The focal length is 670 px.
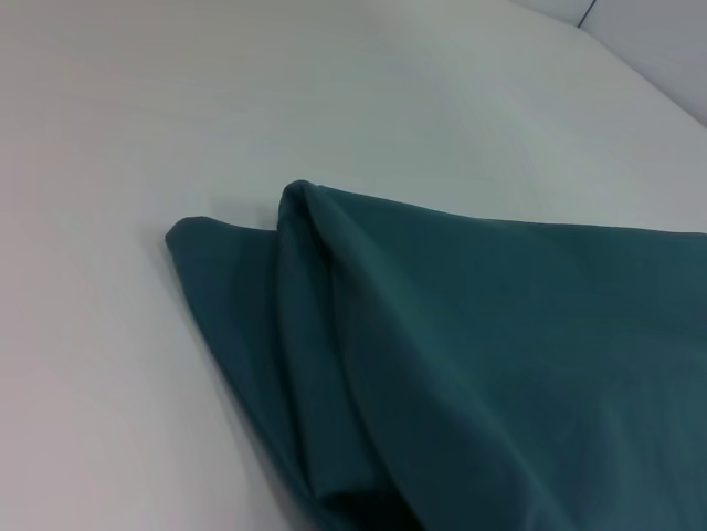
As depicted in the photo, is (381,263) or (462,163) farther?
(462,163)

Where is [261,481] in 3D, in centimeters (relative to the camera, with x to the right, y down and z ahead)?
(-2.8, 7.0, 22.3)

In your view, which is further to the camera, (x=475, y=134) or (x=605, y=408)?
(x=475, y=134)

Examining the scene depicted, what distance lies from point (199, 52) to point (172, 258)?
0.222m

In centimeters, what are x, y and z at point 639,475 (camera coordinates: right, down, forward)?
(13.0, 9.1, 30.2)

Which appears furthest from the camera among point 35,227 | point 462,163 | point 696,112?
point 696,112

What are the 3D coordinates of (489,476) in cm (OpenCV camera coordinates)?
(5.0, 7.2, 23.8)

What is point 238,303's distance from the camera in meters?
0.281

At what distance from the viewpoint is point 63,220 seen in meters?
0.278

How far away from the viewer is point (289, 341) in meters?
0.272

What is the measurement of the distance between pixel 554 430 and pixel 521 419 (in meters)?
0.016

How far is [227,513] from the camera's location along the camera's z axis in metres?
0.209

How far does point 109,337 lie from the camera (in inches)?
9.52

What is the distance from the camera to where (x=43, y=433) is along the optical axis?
8.05 inches

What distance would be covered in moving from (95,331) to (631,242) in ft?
1.285

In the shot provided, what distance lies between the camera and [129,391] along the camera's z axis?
0.228 metres

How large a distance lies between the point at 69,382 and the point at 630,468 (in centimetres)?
23.7

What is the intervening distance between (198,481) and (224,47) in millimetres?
352

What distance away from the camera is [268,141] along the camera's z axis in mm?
402

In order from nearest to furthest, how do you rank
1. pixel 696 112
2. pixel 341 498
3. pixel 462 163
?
pixel 341 498
pixel 462 163
pixel 696 112

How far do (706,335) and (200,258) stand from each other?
33.2 centimetres

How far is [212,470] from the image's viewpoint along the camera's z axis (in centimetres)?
21.8

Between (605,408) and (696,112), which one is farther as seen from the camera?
(696,112)
